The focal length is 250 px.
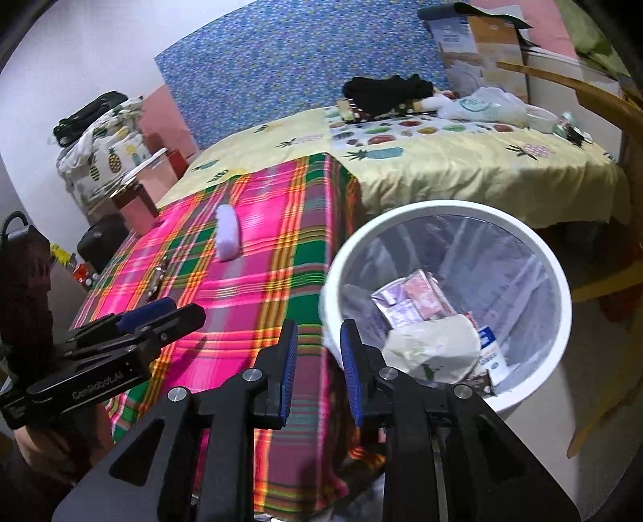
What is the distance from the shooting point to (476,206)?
24.3 centimetres

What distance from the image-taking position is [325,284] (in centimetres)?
23.2

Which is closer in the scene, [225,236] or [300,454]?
[300,454]

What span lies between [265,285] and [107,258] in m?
1.138

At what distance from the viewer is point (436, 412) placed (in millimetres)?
60

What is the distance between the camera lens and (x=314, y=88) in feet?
3.708

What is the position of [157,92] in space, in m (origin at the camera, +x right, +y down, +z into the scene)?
(-1.039, -1.151, 1.084)

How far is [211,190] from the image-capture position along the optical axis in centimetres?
54.1

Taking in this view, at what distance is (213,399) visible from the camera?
6.8cm

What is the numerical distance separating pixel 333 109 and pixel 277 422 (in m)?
1.394

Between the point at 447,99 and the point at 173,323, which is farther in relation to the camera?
the point at 447,99

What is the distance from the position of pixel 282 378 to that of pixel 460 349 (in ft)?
0.591

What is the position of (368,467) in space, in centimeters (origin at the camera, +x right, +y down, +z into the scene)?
(4.9, 18.1, 16.5)

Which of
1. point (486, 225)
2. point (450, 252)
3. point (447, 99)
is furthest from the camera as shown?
point (447, 99)

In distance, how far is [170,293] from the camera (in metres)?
0.306

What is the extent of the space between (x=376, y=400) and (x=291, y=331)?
0.162 ft

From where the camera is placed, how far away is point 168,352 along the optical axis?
230mm

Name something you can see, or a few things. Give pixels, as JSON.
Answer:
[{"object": "white bin", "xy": [563, 321]}]
